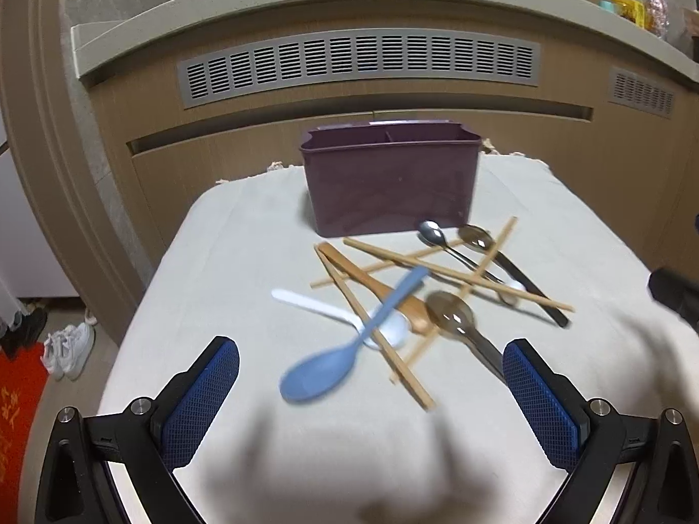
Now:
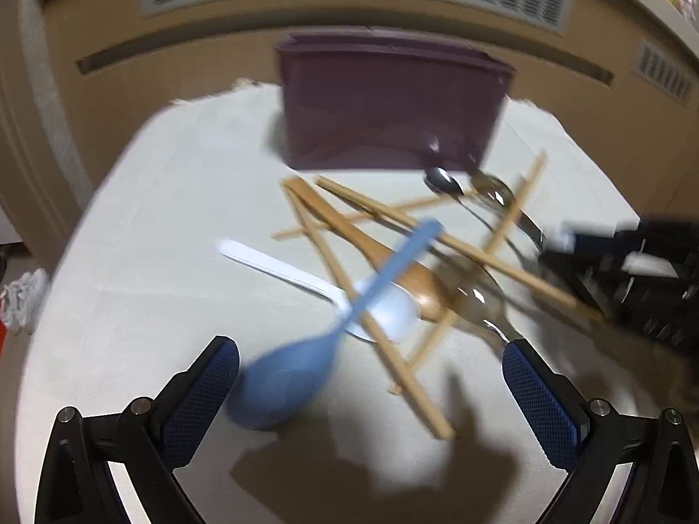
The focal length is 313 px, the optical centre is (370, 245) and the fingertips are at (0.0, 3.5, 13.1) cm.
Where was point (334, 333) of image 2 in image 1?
[352, 346]
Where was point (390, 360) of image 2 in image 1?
[392, 360]
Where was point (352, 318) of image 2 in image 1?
[365, 334]
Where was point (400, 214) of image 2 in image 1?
[414, 260]
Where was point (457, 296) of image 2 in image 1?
[442, 318]
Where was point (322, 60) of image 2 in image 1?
[333, 155]
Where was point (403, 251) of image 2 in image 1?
[400, 288]
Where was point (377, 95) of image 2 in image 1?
[378, 176]
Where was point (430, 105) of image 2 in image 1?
[419, 179]
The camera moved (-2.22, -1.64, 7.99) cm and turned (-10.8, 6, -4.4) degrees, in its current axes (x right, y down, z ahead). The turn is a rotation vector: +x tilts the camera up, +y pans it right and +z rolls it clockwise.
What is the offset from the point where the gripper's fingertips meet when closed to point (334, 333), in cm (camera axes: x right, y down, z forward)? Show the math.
Same point in image 1: (352, 346)
Lens distortion: small
Without the rotation = (352, 346) rotated by (10.8, -6, 4.4) degrees = (315, 282)
Parallax in y = 282 - 333 = -51 px
Pixels from centre = 282 - 245 = 37 px
Depth = (focal length * move down - pixels from centre * move ahead) / parallax = (313 * (-1.64) - 37 * 7.99) / (-51) = (-513.32 - 295.63) / (-51) = -808.95 / (-51) = 15.9 cm
Right of the camera = (x - centre x) * depth / focal length = (334 - 370) * 15.9 / 313 = -1.8 cm
Down from the camera = (y - centre y) * depth / focal length = (333 - 245) * 15.9 / 313 = 4.5 cm
Offset = (right, down, depth) - fingertips = (-1.8, 4.5, 15.9) - (0.0, 3.5, 13.1) = (-1.8, 1.0, 2.8) cm
Between the fingers? no
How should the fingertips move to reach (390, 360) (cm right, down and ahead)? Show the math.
Same point in image 1: (392, 360)
Lens distortion: small
Without the rotation = (392, 360) rotated by (10.8, -6, 4.4) degrees = (353, 297)
Parallax in y = 297 - 360 = -63 px
Pixels from centre = 297 - 245 = 52 px
Depth = (focal length * move down - pixels from centre * move ahead) / parallax = (313 * (-1.64) - 52 * 7.99) / (-63) = (-513.32 - 415.48) / (-63) = -928.8 / (-63) = 14.7 cm
Right of the camera ~ 1.0 cm
Down from the camera ~ 5.7 cm
Offset = (right, down, depth) - fingertips = (1.0, 5.7, 14.7) - (0.0, 3.5, 13.1) = (1.0, 2.2, 1.6) cm
Between the fingers? no
